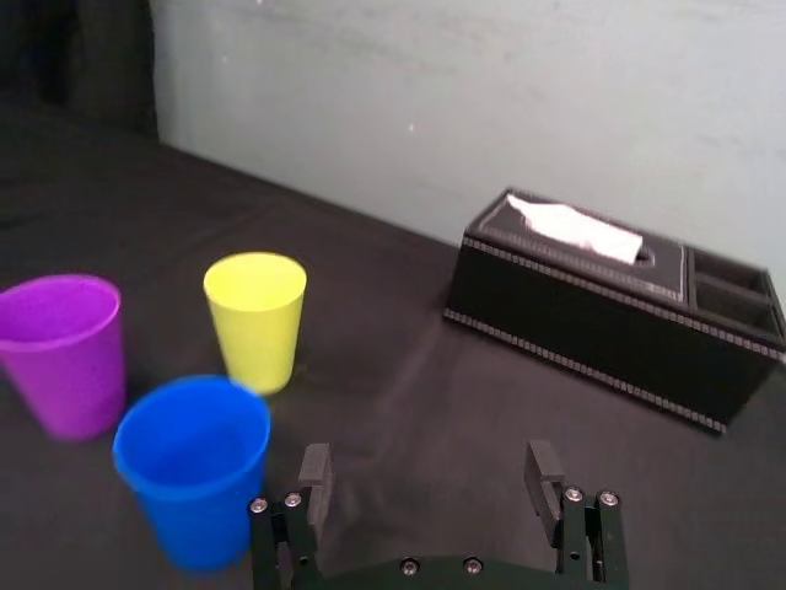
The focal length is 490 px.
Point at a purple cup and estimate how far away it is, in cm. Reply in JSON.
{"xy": [65, 352], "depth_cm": 24.3}
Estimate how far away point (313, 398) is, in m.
0.345
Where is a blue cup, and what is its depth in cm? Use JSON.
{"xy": [192, 467], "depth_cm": 25.6}
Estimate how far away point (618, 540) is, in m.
0.139
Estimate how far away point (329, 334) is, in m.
0.405
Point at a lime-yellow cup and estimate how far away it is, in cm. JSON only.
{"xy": [256, 317], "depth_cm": 29.0}
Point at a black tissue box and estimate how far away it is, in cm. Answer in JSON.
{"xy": [614, 304], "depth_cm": 35.9}
